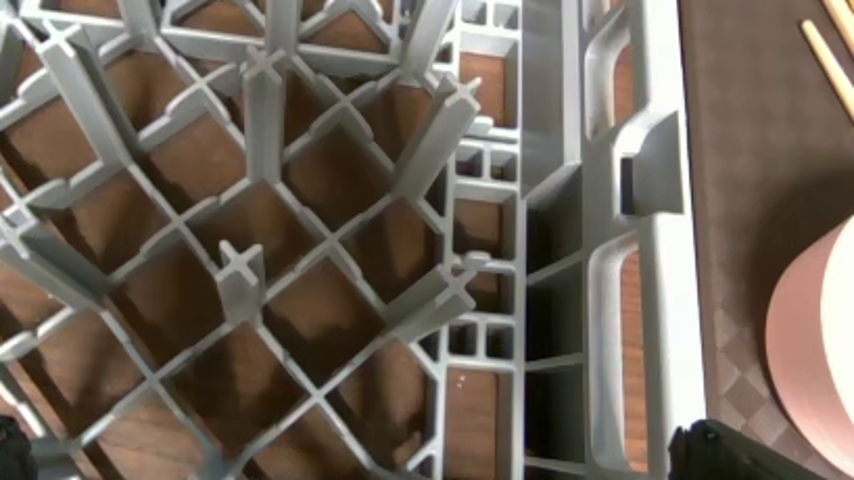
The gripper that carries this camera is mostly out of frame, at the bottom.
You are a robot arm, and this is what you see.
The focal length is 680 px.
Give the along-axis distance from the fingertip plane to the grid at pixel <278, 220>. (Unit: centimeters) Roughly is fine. 16
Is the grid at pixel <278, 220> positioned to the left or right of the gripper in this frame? left
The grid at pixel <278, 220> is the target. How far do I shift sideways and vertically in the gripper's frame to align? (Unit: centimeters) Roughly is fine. left: 2, then down: 4
